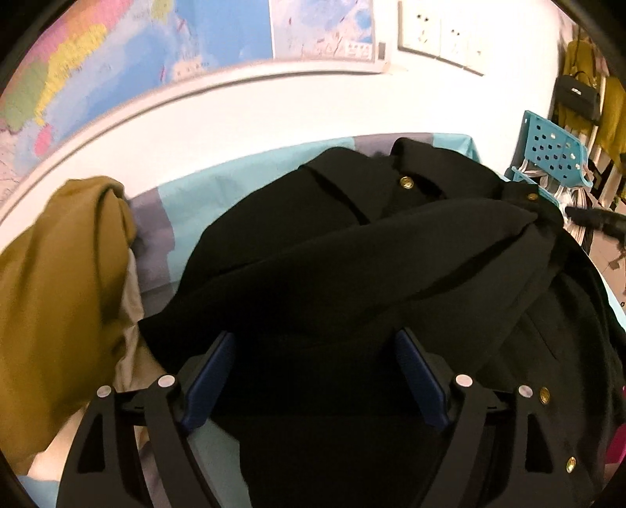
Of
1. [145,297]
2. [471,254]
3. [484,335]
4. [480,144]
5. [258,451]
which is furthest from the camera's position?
[480,144]

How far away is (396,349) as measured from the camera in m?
0.112

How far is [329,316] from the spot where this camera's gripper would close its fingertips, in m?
0.014

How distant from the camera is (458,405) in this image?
5.9 centimetres

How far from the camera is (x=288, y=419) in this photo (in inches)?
4.05

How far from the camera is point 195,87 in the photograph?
0.175m

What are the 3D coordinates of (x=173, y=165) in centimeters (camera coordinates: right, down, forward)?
(-16.0, -11.7, 22.4)

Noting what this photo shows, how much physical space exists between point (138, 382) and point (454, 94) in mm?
569

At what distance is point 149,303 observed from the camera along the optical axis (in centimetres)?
17.6

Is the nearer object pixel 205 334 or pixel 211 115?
pixel 205 334

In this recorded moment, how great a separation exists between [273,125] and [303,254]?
20.6 cm

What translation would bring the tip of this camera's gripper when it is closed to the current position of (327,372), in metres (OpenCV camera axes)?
(0.007, 0.019, -0.018)

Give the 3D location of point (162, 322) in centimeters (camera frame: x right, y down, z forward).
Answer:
(-9.2, 3.4, 12.4)

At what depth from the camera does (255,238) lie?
181 millimetres

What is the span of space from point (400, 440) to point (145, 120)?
335 mm

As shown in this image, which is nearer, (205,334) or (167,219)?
(205,334)

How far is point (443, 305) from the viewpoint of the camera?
0.404 ft

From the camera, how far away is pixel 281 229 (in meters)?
0.187

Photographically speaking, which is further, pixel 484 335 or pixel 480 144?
pixel 480 144

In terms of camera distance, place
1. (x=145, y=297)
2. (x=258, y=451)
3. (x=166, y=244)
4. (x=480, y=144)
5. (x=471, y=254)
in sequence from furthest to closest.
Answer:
(x=480, y=144) → (x=166, y=244) → (x=145, y=297) → (x=471, y=254) → (x=258, y=451)

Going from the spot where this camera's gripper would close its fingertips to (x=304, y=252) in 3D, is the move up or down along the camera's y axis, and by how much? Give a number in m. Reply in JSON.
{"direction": "up", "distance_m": 0.042}

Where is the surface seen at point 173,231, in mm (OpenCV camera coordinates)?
(-164, -42, 246)

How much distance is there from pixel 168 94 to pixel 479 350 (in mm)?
340

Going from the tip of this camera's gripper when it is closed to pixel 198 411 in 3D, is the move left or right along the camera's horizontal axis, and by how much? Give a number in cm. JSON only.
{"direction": "left", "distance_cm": 4.0}

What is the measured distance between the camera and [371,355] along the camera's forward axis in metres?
0.115

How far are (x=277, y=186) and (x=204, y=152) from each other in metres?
0.110

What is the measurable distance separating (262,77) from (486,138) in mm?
543
